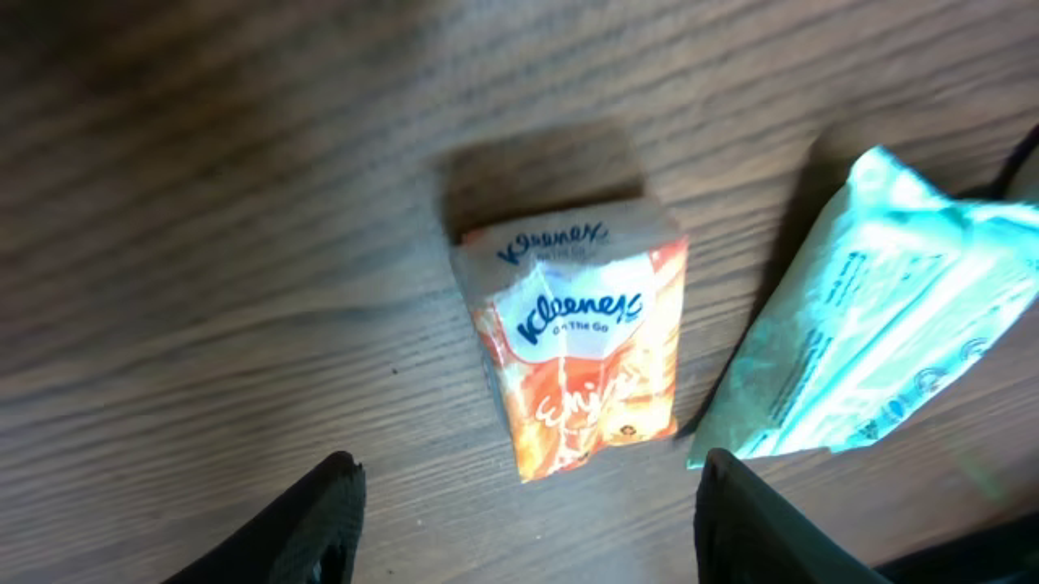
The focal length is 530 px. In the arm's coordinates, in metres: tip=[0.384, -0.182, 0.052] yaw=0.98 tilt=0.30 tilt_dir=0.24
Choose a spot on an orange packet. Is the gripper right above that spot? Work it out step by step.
Orange packet: pixel (572, 274)
Where the gripper would land: (485, 352)
Gap right in the image ≈ 0.020 m
Gap up in the image ≈ 0.019 m
Image right, in the arm's axes = (cos(yaw), sin(yaw)) = (cos(0.98), sin(0.98)) = (0.557, 0.830)
Image up, in the arm's axes = (-sin(yaw), cos(yaw)) = (-0.830, 0.557)
Move = gap right × image right + gap up × image up = 0.020 × (0.557, 0.830) + 0.019 × (-0.830, 0.557) = (-0.005, 0.027) m
Target = tip + move = (0.384, -0.182) + (-0.005, 0.027) = (0.379, -0.155) m
Distance to move = √((-0.005)² + 0.027²) = 0.027 m
Lined up (within 0.02 m)? 0.027 ≥ 0.02, so no
